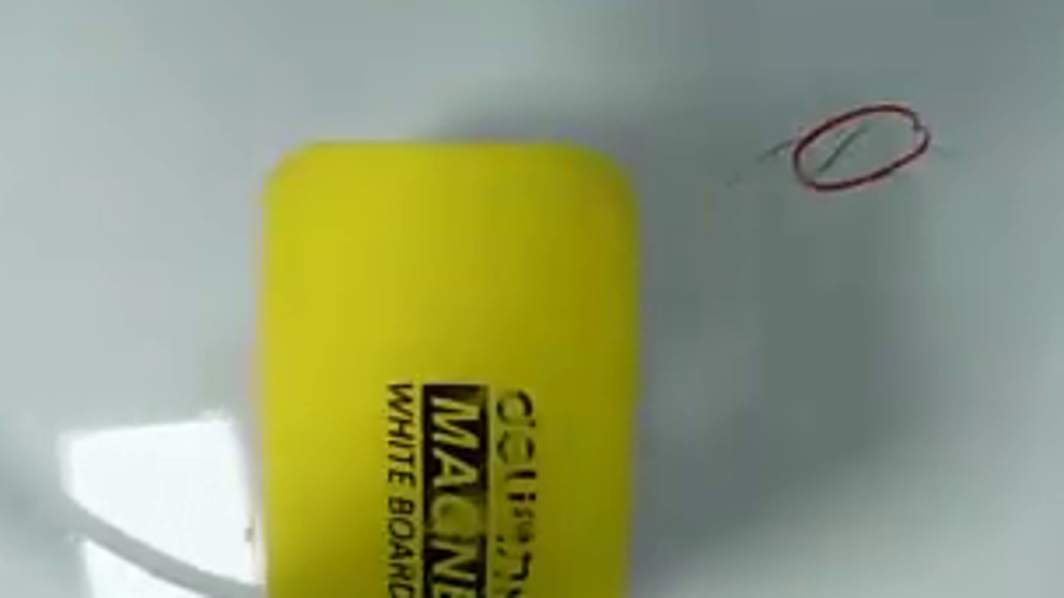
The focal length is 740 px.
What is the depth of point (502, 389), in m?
0.086
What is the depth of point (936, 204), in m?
0.149
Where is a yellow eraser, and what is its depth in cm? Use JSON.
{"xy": [449, 312], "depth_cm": 8.5}
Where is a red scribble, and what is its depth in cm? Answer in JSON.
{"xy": [880, 110], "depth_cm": 14.7}
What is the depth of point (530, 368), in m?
0.086
